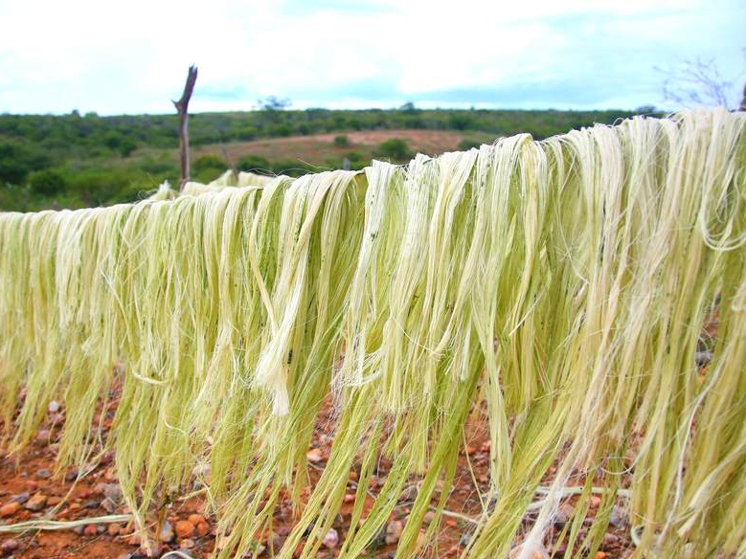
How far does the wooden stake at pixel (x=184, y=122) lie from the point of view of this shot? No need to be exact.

The wooden stake at pixel (x=184, y=122) is at a depth of 388 cm.

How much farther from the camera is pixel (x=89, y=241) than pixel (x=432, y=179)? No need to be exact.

The depth gap between pixel (x=432, y=179) and the farther pixel (x=89, y=241) is 51 cm.

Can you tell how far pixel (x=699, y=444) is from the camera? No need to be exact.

In camera coordinates, pixel (x=699, y=444) has a depth of 130 cm.

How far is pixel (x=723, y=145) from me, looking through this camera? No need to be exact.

The depth of pixel (x=723, y=145) is 124 cm.

